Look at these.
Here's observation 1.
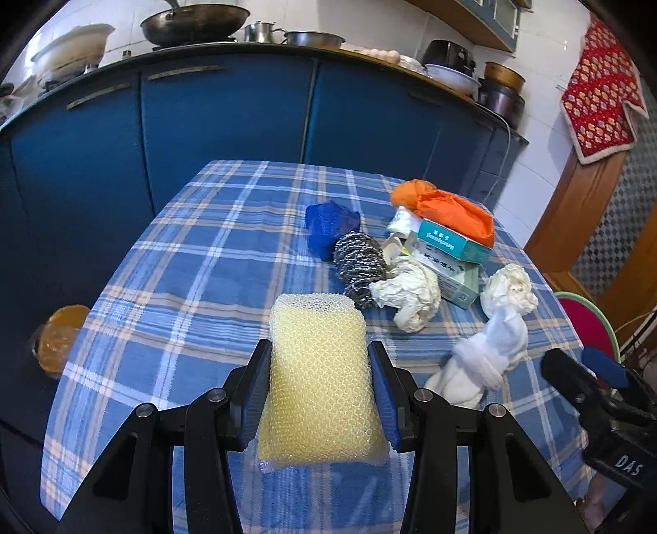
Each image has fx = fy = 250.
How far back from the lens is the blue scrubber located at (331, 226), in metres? 0.226 m.
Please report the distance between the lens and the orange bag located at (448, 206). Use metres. 0.224 m.
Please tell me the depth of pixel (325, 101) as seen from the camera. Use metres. 0.493 m.
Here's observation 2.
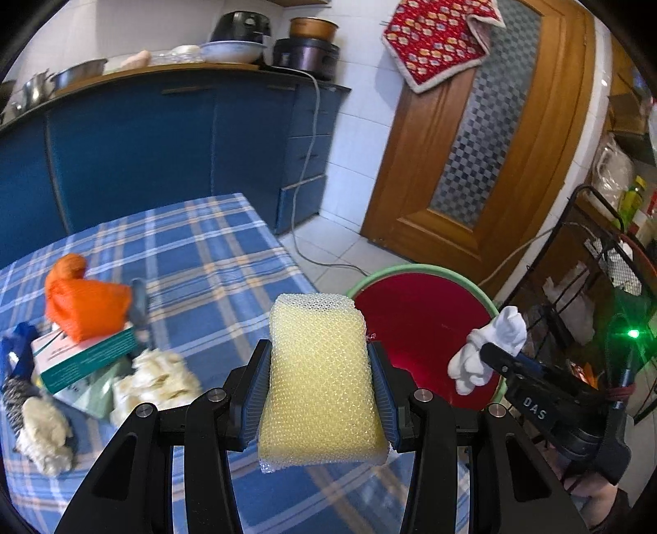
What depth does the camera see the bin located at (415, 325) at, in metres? 0.427 m.
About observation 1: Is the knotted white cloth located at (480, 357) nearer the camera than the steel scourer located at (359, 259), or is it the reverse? The knotted white cloth.
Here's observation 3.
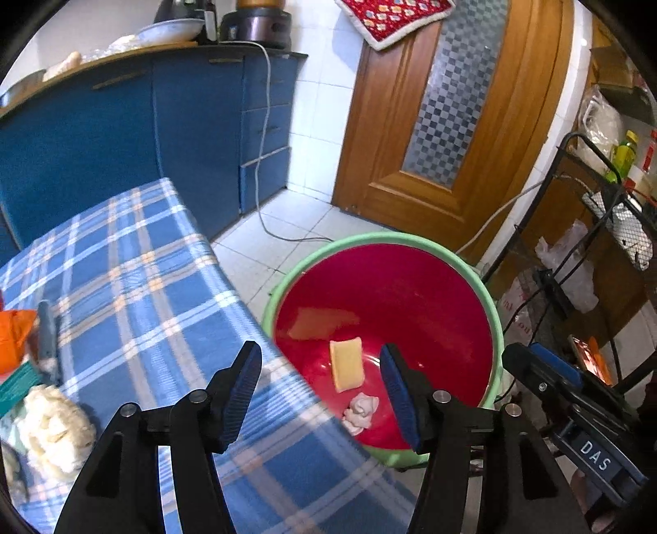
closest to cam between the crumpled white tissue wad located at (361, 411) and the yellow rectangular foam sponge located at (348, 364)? The crumpled white tissue wad.
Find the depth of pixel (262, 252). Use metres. 1.035 m.
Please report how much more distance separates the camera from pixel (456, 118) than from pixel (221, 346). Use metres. 0.627 m.
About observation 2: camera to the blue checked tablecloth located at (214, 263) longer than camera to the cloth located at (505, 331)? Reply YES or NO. YES.
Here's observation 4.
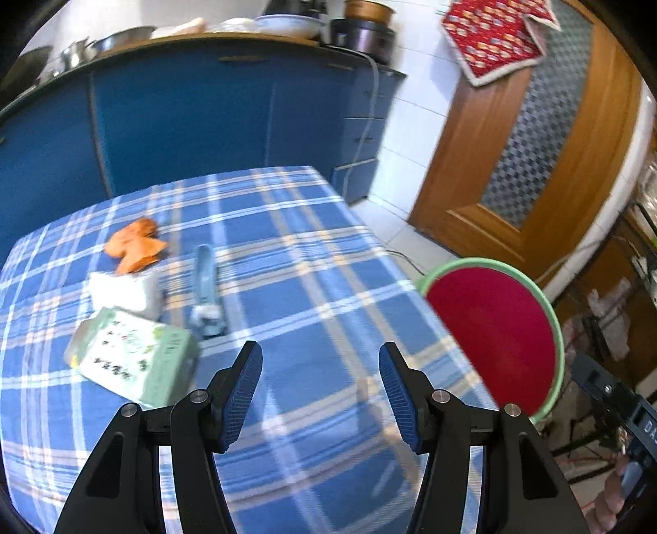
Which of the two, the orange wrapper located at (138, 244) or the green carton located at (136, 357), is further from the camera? The orange wrapper.
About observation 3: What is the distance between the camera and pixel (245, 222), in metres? 1.143 m.
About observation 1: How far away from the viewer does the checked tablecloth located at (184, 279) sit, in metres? 0.198 m.
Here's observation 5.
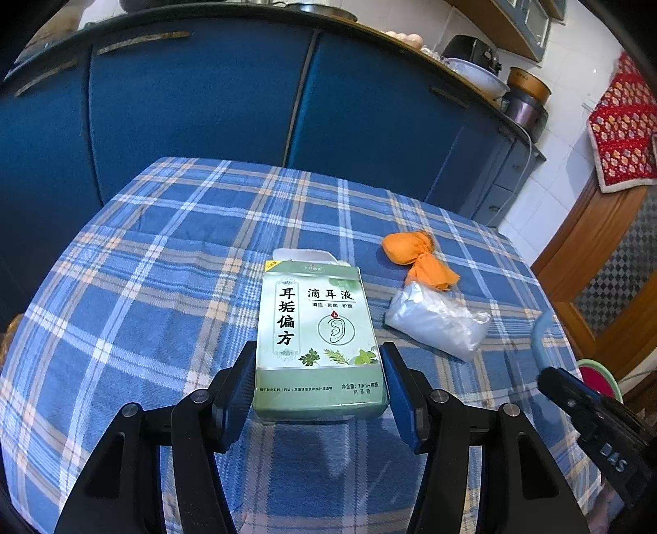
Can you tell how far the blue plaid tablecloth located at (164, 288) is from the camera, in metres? 0.145 m.
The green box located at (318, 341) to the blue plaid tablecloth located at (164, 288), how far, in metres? 0.110 m.
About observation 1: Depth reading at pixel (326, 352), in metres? 0.107 m.
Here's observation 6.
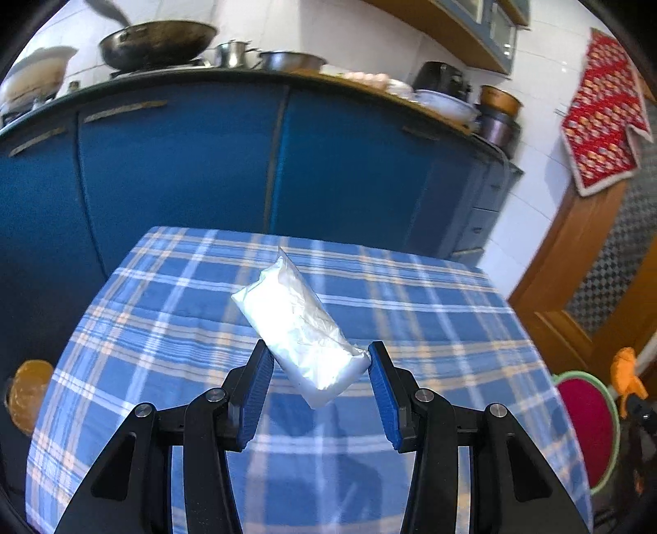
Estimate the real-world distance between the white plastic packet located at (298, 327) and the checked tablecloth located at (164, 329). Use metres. 0.165 m.
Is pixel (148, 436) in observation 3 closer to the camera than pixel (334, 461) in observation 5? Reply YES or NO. YES.
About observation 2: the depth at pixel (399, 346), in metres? 0.478 m.
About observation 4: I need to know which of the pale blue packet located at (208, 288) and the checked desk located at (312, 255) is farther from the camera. The checked desk.
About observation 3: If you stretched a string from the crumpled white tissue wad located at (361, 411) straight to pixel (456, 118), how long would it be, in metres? 1.091 m.
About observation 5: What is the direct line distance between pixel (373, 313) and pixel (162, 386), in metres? 0.139 m.
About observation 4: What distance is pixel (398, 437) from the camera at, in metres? 0.138 m.
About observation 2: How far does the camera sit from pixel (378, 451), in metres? 0.082 m.
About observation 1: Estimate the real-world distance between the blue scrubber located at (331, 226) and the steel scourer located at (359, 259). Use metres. 0.051 m.
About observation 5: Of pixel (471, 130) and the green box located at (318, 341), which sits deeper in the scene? Pixel (471, 130).
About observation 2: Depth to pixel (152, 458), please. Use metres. 0.045 m.
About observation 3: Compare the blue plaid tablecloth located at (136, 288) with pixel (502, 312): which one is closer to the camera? The blue plaid tablecloth located at (136, 288).
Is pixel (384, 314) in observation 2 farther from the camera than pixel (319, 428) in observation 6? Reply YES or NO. YES.
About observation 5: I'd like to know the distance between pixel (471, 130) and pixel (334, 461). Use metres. 0.823 m.
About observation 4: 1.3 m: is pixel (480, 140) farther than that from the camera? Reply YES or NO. NO.
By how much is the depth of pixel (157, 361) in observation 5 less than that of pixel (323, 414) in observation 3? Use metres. 0.024 m.
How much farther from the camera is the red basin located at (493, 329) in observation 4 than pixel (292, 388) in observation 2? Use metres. 0.268 m.
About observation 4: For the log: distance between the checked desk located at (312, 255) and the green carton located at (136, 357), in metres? 0.175 m.
